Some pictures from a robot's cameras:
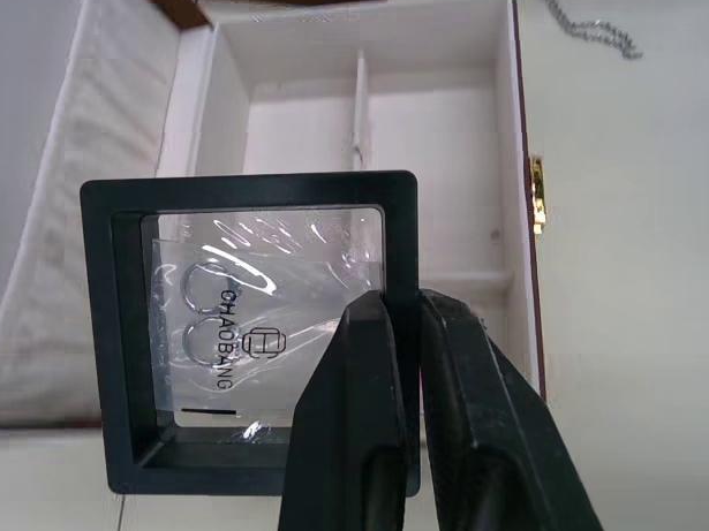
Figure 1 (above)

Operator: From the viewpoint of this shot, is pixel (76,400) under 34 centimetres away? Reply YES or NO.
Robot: YES
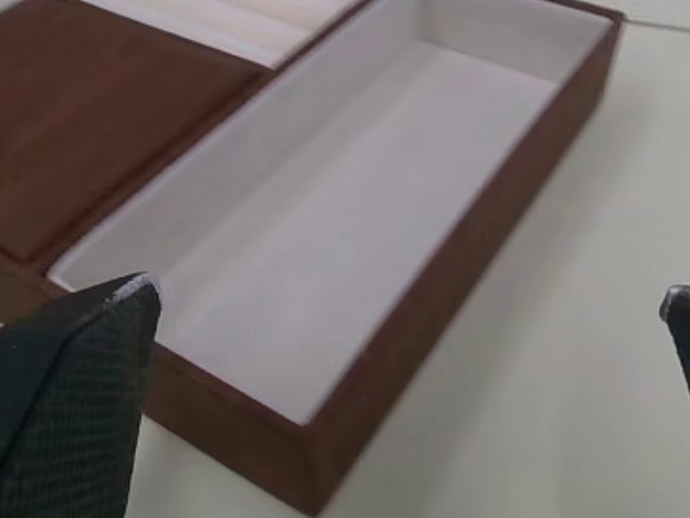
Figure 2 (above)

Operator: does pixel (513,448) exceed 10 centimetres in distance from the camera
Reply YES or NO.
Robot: YES
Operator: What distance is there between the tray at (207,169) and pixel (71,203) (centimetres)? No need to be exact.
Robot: 3
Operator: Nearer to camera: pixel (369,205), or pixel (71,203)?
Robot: pixel (71,203)
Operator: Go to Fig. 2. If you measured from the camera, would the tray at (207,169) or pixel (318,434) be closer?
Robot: pixel (318,434)
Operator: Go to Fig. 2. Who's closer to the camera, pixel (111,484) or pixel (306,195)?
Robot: pixel (111,484)
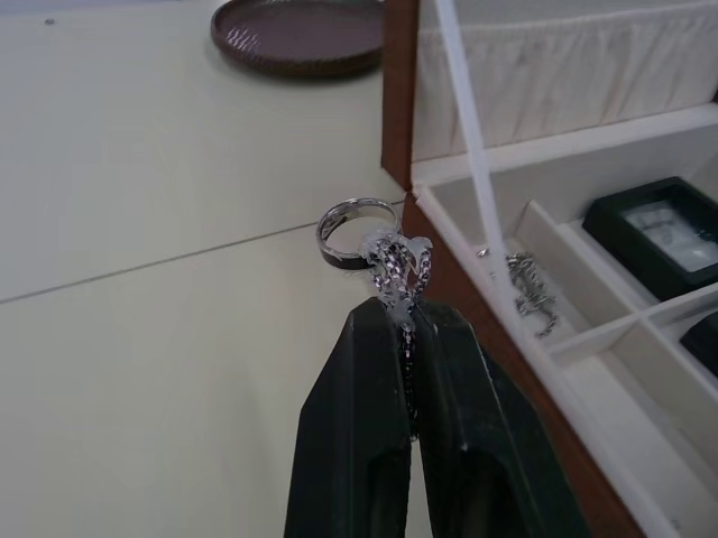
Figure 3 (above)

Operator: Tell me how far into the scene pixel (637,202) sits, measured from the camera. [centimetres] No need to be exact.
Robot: 26
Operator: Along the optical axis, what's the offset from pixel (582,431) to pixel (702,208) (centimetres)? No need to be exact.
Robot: 12
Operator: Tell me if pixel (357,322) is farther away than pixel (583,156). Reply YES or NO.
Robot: NO
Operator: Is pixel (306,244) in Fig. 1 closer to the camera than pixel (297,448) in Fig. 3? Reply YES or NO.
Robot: NO
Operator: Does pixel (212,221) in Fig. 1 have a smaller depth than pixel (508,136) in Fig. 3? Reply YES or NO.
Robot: YES
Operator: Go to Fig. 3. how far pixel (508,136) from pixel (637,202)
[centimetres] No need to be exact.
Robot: 9
